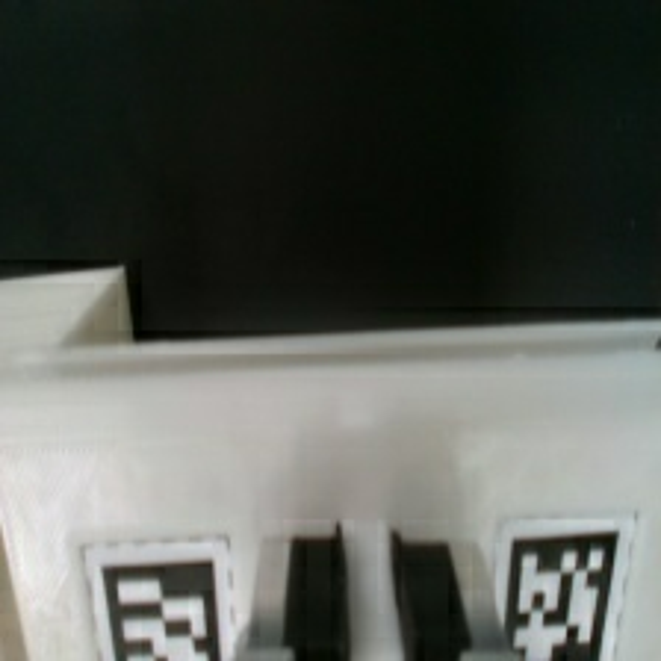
Distance of the point at [178, 181] from the lens?
142 millimetres
Let me know the depth of the point at [202, 308].
150 millimetres
Could you work out the distance between the point at [393, 281] and the point at [107, 90]?
91 millimetres
